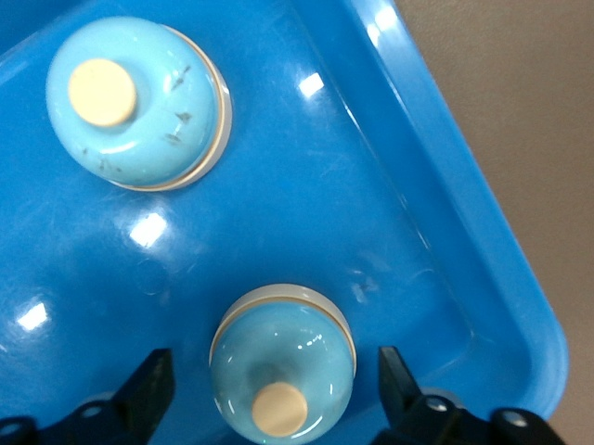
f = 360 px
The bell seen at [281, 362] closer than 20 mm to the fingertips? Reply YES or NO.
NO.
